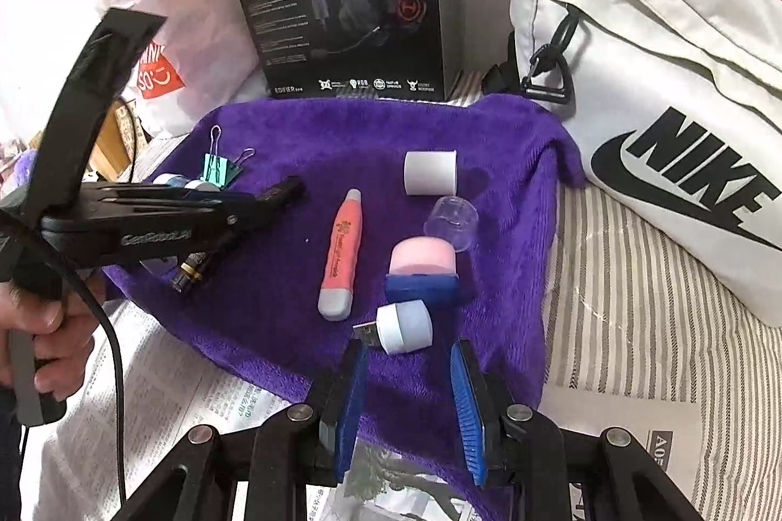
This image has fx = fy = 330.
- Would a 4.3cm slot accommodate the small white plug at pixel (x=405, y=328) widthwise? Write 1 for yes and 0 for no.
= 1
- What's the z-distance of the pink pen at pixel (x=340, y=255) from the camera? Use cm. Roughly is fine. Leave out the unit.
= 18
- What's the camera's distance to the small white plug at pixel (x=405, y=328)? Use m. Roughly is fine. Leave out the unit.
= 0.14
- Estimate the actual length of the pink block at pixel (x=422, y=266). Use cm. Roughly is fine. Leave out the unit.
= 3
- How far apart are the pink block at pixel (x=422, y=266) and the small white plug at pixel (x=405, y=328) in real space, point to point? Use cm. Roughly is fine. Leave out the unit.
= 3
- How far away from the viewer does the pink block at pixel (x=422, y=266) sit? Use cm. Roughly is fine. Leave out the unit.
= 16
